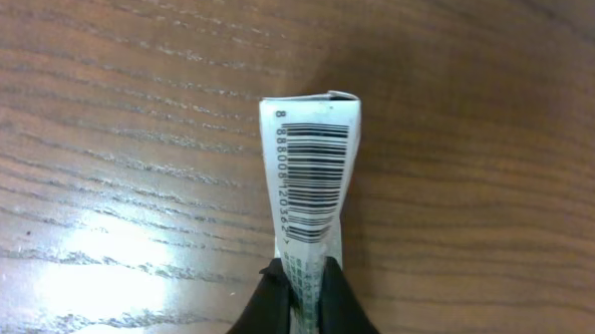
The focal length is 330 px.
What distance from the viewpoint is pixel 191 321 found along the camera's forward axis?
0.441 feet

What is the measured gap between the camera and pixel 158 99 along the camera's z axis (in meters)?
0.12

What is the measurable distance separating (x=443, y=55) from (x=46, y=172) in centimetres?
15.6

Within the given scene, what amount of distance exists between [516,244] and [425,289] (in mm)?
43

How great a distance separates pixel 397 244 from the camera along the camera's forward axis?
0.439 ft

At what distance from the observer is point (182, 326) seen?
135 millimetres

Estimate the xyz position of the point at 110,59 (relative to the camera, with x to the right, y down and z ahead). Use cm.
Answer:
(-6.7, -3.9, 11.7)

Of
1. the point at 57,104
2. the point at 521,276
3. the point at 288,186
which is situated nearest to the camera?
the point at 288,186

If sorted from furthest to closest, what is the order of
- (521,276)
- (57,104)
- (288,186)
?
(521,276) → (57,104) → (288,186)

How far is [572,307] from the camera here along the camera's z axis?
0.14 m

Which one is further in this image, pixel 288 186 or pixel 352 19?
pixel 352 19

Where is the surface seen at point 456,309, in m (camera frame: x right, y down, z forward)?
(0.069, 0.062, 0.140)

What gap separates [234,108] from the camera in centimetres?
12.2

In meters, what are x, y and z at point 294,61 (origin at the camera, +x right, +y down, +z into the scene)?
(-0.001, -0.039, 0.121)

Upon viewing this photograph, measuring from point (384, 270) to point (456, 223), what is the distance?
3.6cm

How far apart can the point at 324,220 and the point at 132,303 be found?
9.8cm

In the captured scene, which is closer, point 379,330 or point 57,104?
point 57,104

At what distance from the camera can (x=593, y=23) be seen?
0.12 meters

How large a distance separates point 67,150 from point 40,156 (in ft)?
0.03

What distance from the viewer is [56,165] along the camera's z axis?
122 mm

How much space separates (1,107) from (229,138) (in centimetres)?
8.2

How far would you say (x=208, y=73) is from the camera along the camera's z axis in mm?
120
